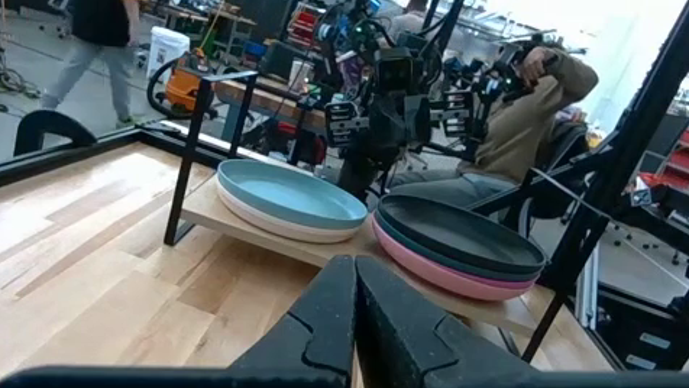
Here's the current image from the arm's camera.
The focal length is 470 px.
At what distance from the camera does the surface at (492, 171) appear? 2.067 metres.
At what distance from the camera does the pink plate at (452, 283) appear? 0.472 metres.
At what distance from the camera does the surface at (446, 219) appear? 0.599 metres.
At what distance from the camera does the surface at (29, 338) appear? 0.312 metres.
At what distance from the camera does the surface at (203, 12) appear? 4.323 metres.
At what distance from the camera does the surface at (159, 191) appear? 0.614 metres.
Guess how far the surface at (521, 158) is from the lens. 2.011 metres.
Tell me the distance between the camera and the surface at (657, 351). 0.796 metres.
